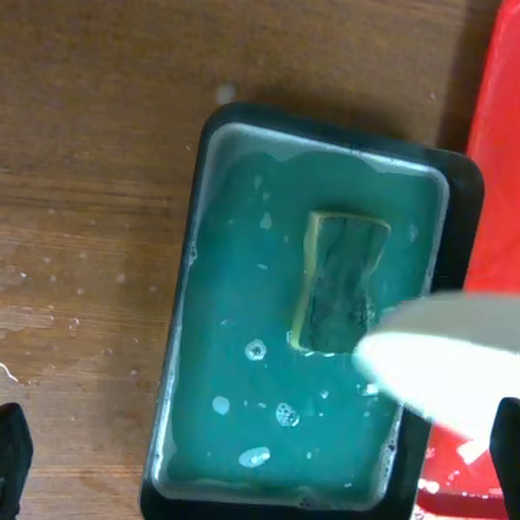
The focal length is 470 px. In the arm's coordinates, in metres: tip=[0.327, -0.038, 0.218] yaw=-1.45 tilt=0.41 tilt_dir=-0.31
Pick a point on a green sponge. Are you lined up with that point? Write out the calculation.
Green sponge: pixel (338, 282)
Going straight down, the gripper lands at: (205, 282)
Gap right in the image ≈ 0.089 m
Gap up in the image ≈ 0.001 m
Image right, in the arm's axes = (cos(yaw), sin(yaw)) = (cos(-1.45), sin(-1.45)) = (0.121, -0.993)
Image up, in the arm's axes = (-sin(yaw), cos(yaw)) = (0.993, 0.121)
Move = gap right × image right + gap up × image up = 0.089 × (0.121, -0.993) + 0.001 × (0.993, 0.121) = (0.012, -0.088) m
Target = tip + move = (0.327, -0.038) + (0.012, -0.088) = (0.339, -0.126) m
Length of the move = √(0.012² + (-0.088)²) = 0.089 m
Lined up (within 0.02 m)? 0.089 ≥ 0.02, so no
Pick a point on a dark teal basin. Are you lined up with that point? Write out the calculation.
Dark teal basin: pixel (198, 289)
Going straight down, the gripper lands at: (205, 282)
Gap right in the image ≈ -0.005 m
Gap up in the image ≈ -0.004 m
Image right, in the arm's axes = (cos(yaw), sin(yaw)) = (cos(-1.45), sin(-1.45)) = (0.121, -0.993)
Image up, in the arm's axes = (-sin(yaw), cos(yaw)) = (0.993, 0.121)
Move = gap right × image right + gap up × image up = -0.005 × (0.121, -0.993) + (-0.004) × (0.993, 0.121) = (-0.005, 0.004) m
Target = tip + move = (0.327, -0.038) + (-0.005, 0.004) = (0.322, -0.034) m
Length of the move = √((-0.005)² + 0.004²) = 0.006 m
Lined up (within 0.02 m)? 0.006 < 0.02, so yes
